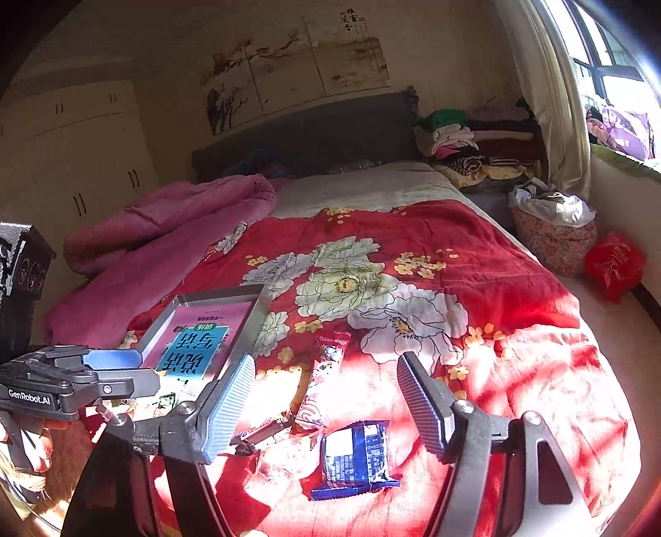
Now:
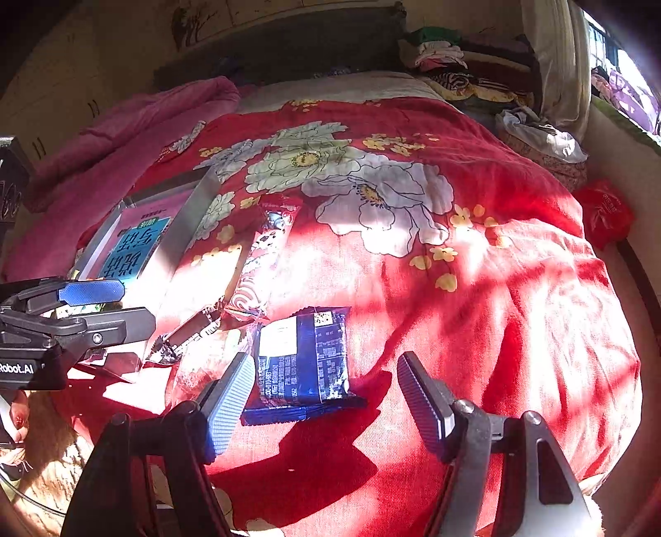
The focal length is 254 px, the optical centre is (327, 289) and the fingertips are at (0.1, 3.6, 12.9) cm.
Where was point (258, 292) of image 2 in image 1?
[320, 409]
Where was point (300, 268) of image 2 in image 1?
[350, 390]
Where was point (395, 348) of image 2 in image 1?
[419, 448]
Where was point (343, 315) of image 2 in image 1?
[384, 427]
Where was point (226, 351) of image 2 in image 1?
[301, 452]
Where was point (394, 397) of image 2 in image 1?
[418, 478]
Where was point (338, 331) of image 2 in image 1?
[381, 438]
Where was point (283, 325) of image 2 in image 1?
[342, 434]
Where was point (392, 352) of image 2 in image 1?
[417, 450]
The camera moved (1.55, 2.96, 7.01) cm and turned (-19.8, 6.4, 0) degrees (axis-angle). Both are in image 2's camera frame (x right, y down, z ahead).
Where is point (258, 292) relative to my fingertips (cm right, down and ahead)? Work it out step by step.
Same point in image 1: (320, 409)
Lens distortion: small
With the camera's turn undone = (320, 409) rotated by (19.8, -6.4, 0) degrees = (293, 314)
Disparity in x = 293 - 258 = 35 px
Pixels from centre = 293 - 327 = -34 px
Depth = (focal length × move right - pixels from centre × move ahead) / disparity = (254 × 1.55 - (-34) × 7.01) / 35 = (393.7 - (-238.34)) / 35 = 632.04 / 35 = 18.1 cm
Right of the camera = (x - centre x) × depth / focal length = (258 - 327) × 18.1 / 254 = -4.9 cm
Down from the camera = (y - centre y) × depth / focal length = (292 - 289) × 18.1 / 254 = 0.2 cm
Offset = (right, down, depth) - fingertips = (-4.9, 0.2, 18.1) - (0.1, 3.6, 12.9) = (-5.0, -3.4, 5.2) cm
Between the fingers? no
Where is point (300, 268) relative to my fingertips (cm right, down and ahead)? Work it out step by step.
Same point in image 1: (350, 390)
Lens distortion: too large to triangulate
Estimated depth ≈ 19.4 cm
Right of the camera = (x - centre x) × depth / focal length = (300 - 327) × 19.4 / 254 = -2.1 cm
Down from the camera = (y - centre y) × depth / focal length = (268 - 289) × 19.4 / 254 = -1.6 cm
Offset = (right, down, depth) - fingertips = (-2.1, -1.6, 19.4) - (0.1, 3.6, 12.9) = (-2.2, -5.2, 6.5) cm
Between the fingers? no
